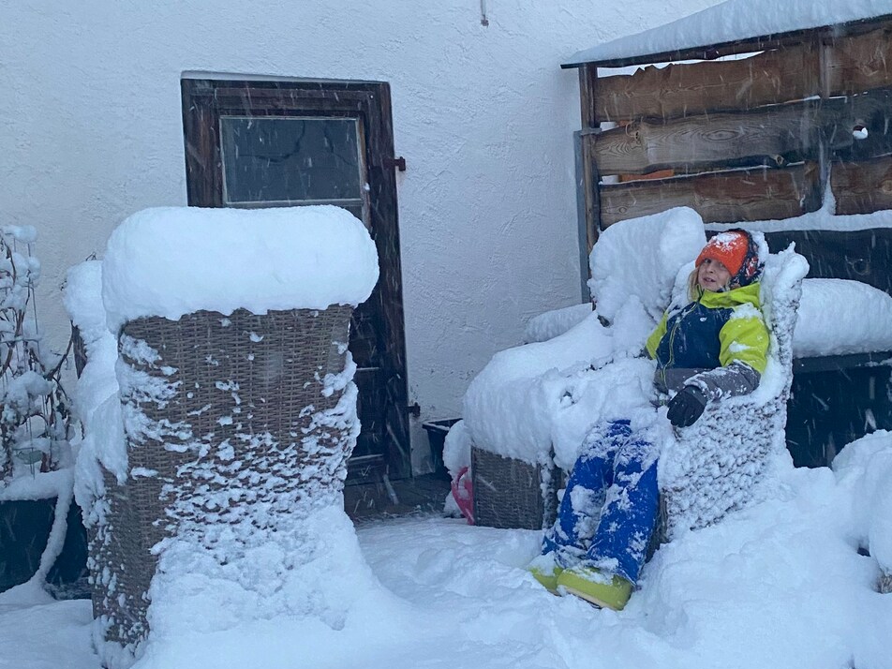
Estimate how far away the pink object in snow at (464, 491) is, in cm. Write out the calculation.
Edges: (467, 465), (470, 524)
True size ~ 23.0 cm
Size in the image = sqrt((470 - 467)**2 + (524 - 465)**2) = 59 px
Focal length ~ 1200 px
Depth = focal length * true size / size in the image = 1200 * 23.0 / 59 = 467.8 cm
